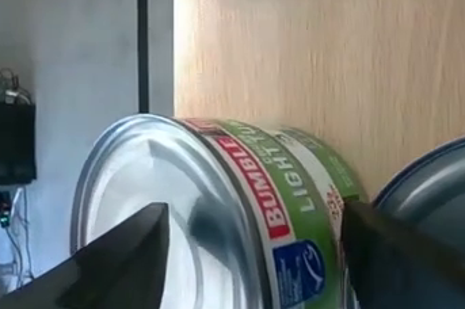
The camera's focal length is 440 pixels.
Query: What's the spacing between the jaw tips and the green-labelled silver-topped tin at 218,254?
Result: About 1.3 cm
